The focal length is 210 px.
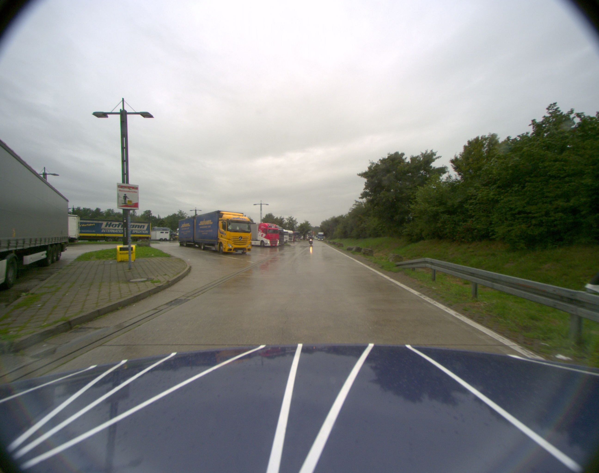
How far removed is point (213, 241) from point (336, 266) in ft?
45.6

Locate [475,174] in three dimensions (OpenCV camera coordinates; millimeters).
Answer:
(10108, -3706, 12177)

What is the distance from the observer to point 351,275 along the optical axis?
9.00 metres

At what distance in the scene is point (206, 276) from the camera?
926 cm

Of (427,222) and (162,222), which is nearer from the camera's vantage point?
(427,222)

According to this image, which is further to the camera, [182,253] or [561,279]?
[182,253]

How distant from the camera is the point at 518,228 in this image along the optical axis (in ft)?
25.0

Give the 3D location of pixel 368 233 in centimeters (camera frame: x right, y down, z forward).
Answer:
(916, -67, 2833)

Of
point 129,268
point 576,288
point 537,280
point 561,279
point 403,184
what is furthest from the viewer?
point 403,184

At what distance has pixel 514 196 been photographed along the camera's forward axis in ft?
27.4

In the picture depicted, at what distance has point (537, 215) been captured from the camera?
6.86m

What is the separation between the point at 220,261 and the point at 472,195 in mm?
14644

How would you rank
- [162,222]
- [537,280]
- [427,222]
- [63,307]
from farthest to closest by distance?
[162,222] → [427,222] → [537,280] → [63,307]

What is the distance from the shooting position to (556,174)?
256 inches

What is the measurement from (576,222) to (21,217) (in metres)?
17.1

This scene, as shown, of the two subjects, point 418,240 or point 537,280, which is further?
point 418,240

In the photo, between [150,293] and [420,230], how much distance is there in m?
14.6

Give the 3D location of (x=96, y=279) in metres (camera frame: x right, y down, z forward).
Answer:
(-7.31, 1.46, 7.54)

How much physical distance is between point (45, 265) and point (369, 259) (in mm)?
18367

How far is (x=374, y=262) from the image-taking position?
1364 cm

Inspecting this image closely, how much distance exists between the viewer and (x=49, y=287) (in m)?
6.34

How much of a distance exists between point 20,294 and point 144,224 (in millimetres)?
38390

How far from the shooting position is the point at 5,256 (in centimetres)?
579
